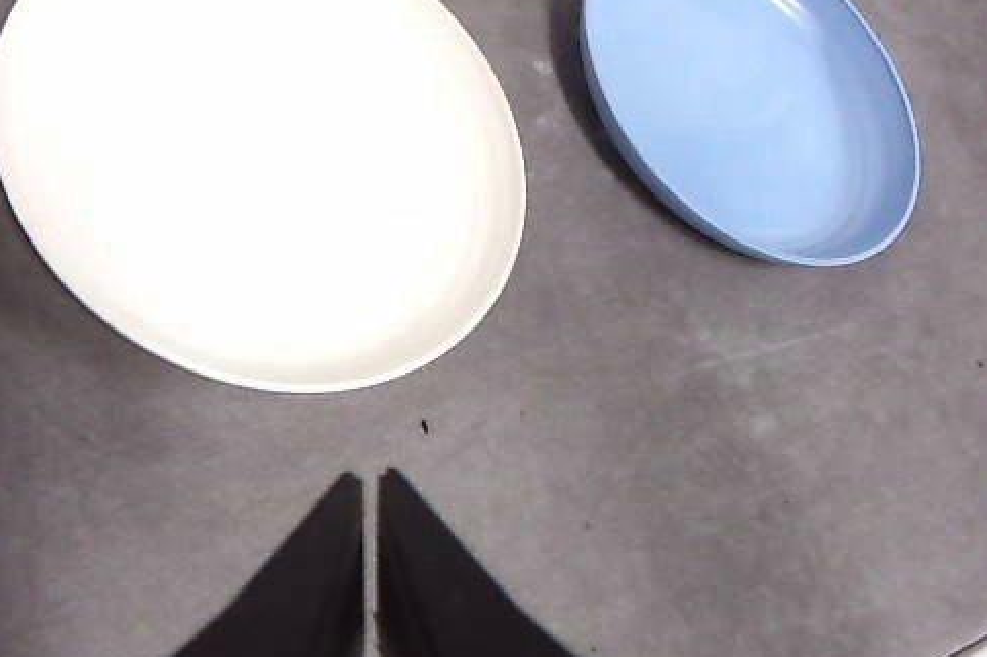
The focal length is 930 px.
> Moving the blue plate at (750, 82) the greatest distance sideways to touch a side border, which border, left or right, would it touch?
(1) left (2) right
1
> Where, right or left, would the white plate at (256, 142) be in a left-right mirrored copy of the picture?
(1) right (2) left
1
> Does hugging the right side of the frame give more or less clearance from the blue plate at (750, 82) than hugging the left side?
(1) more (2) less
2
